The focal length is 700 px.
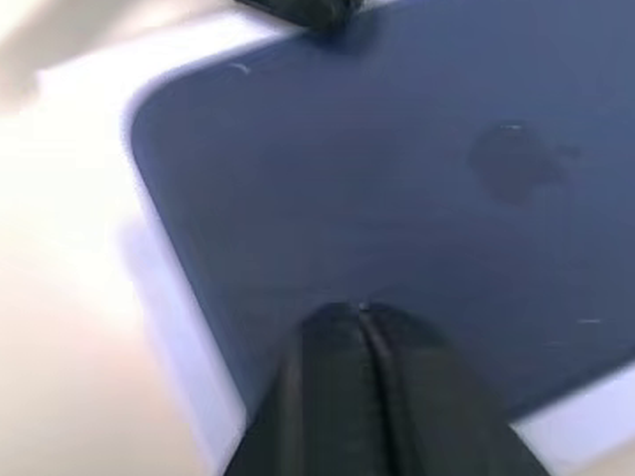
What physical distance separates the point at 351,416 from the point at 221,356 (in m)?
0.033

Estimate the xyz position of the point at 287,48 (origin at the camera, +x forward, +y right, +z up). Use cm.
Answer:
(11.7, -0.5, 3.1)

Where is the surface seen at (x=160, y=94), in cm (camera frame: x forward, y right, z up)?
(11.3, -2.5, 2.3)

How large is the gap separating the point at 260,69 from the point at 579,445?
7.5 cm

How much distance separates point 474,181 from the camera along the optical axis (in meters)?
0.111

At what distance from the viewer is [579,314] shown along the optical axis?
0.338ft

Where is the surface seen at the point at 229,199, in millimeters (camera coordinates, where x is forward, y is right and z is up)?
(106, -13, 6)

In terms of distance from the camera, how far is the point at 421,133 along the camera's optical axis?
114 mm

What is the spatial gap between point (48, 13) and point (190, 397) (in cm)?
8.9

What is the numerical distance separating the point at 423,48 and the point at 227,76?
0.110ft

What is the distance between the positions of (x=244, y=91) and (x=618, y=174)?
0.200ft

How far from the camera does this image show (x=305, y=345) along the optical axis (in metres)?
0.080

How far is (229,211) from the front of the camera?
0.105 m

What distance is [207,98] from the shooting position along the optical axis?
0.368 feet

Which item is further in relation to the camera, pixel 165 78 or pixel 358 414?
pixel 165 78

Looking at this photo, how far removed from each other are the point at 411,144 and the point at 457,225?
15mm

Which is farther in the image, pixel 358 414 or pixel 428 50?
pixel 428 50

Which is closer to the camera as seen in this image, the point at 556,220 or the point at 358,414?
the point at 358,414

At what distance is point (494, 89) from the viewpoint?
11.8 centimetres

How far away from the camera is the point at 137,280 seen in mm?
116

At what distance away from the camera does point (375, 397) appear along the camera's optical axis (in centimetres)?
7.3
